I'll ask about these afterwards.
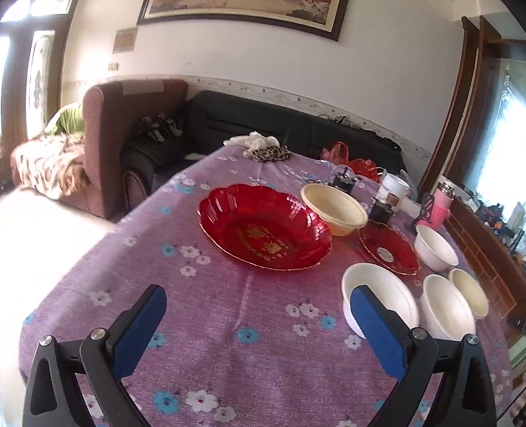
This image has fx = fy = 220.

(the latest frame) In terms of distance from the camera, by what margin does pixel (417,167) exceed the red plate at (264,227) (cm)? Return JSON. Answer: {"result_cm": 130.3}
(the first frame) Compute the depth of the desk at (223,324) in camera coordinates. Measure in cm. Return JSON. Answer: {"result_cm": 20.9}
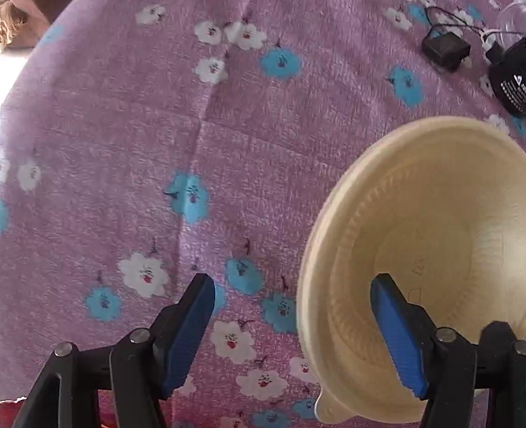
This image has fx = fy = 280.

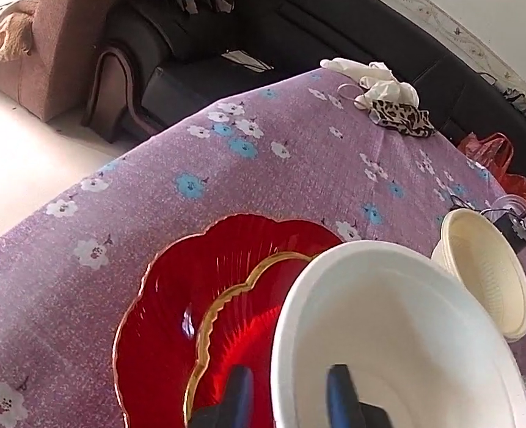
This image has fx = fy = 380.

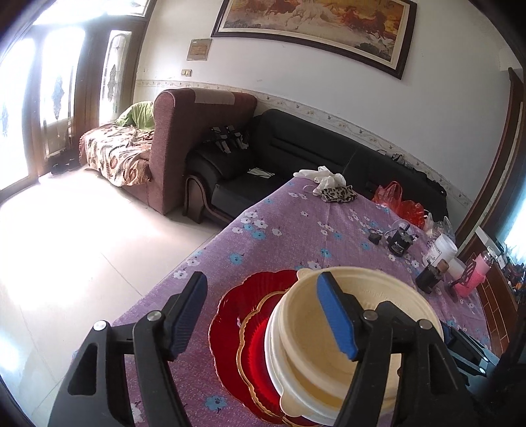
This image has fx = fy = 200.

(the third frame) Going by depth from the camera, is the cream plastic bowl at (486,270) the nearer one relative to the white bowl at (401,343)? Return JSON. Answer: {"result": false}
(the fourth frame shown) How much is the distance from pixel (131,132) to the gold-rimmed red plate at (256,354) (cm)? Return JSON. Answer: {"result_cm": 229.9}
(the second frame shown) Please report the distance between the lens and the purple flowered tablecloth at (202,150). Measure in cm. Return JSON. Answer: {"result_cm": 14.2}
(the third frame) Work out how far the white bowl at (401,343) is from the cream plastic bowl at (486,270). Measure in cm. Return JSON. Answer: {"result_cm": 28.0}
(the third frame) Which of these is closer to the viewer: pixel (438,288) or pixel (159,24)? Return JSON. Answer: {"result": "pixel (438,288)"}
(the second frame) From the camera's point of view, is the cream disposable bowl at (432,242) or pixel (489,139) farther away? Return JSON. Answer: {"result": "cream disposable bowl at (432,242)"}
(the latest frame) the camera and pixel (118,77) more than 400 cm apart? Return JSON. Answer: {"result": false}
